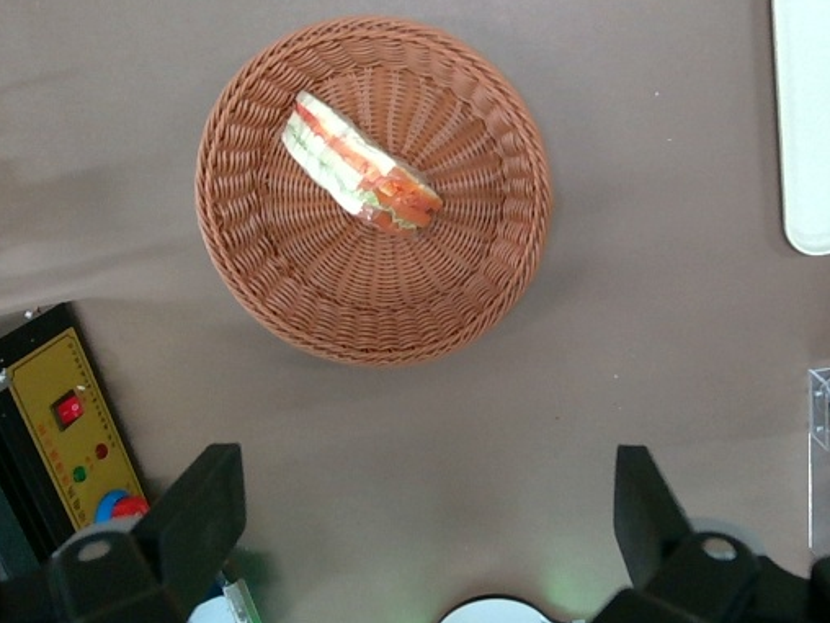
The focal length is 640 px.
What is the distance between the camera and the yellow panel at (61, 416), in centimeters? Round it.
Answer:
The yellow panel at (61, 416) sits about 55 centimeters away.
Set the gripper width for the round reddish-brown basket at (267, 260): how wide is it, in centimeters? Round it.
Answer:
Just about 29 centimeters.
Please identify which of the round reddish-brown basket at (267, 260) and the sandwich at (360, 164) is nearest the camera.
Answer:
It looks like the sandwich is nearer.
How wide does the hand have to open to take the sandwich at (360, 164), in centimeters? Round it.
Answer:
5 centimeters, roughly.
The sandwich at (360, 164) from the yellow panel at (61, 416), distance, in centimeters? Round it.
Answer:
I get 36 centimeters.
